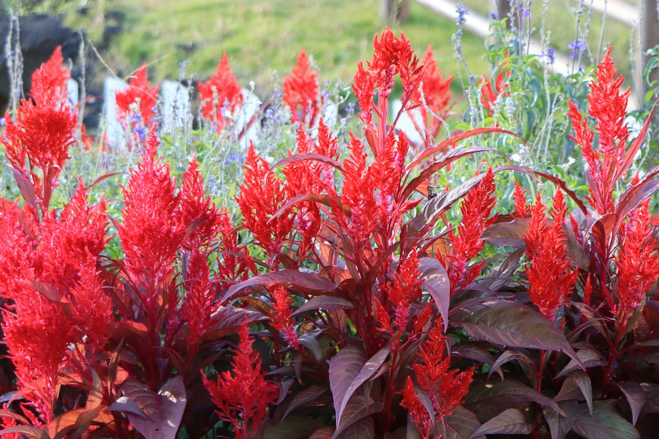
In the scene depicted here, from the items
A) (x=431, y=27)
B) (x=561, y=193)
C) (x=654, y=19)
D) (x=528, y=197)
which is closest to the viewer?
(x=561, y=193)

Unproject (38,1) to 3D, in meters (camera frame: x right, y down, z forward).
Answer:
(-2.87, -2.15, 12.67)

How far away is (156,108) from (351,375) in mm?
2172

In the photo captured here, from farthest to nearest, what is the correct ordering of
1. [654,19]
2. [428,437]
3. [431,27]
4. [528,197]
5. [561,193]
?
[431,27] → [654,19] → [528,197] → [561,193] → [428,437]

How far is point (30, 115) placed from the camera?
2.18m

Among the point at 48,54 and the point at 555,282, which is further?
the point at 48,54

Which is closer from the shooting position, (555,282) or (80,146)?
(555,282)

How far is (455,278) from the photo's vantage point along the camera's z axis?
2.02m

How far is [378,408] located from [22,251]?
581 millimetres

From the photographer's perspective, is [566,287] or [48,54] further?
[48,54]

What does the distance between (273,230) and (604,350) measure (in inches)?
23.1

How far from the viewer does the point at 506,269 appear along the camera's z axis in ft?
7.21

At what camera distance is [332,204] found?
196 centimetres

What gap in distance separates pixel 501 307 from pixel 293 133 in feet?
4.63

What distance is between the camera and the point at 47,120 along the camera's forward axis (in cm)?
220

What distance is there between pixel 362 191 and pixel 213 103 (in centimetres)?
161

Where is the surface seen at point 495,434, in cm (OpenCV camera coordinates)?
(26, 34, 205)

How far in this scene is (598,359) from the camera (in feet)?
6.72

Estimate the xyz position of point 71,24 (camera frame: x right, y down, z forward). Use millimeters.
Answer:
(-2308, -1745, 11493)

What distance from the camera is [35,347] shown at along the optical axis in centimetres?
171

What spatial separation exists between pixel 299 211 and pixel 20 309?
0.56 metres

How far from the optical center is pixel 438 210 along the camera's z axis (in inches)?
82.8

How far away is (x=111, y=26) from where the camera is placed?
1102 centimetres
